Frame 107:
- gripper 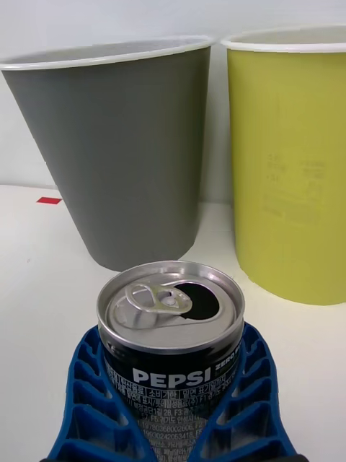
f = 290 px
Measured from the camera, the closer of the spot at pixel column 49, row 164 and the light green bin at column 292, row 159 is the light green bin at column 292, row 159.
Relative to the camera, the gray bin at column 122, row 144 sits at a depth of 23.8 cm.
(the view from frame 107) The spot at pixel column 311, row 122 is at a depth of 17.7 cm.
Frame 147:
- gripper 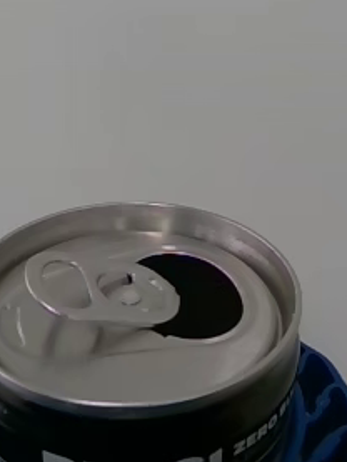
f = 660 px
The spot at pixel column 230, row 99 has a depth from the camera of 20.9 cm.
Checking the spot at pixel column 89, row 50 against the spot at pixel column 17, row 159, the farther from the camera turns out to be the spot at pixel column 17, row 159.
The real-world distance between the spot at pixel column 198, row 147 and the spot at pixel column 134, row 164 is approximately 2.8 cm.
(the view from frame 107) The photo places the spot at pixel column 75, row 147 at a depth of 24.2 cm.
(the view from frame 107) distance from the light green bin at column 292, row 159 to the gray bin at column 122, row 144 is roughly 13.4 cm
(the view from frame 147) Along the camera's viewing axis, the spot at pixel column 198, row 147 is 22.3 cm out.
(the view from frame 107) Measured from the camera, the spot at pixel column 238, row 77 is 20.8 cm away.
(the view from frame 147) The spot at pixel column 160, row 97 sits 22.1 cm from the camera.
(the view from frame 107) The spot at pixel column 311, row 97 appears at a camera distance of 16.7 cm.
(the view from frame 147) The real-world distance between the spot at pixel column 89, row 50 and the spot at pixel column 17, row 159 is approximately 6.2 cm.
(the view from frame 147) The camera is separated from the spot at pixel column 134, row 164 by 23.9 cm.
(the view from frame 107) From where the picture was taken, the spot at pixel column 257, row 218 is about 26.4 cm away.
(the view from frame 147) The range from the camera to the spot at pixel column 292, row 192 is 21.5 cm.
